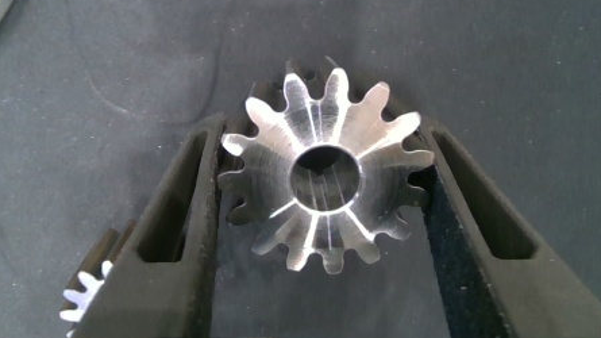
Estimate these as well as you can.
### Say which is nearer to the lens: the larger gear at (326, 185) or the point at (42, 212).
The larger gear at (326, 185)

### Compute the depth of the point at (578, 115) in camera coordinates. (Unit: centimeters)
14.3 centimeters

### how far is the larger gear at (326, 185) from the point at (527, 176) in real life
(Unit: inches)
3.1 inches

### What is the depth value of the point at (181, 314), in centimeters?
6.7 centimeters

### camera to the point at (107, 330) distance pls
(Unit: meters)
0.065 meters

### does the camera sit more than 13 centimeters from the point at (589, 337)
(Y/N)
N

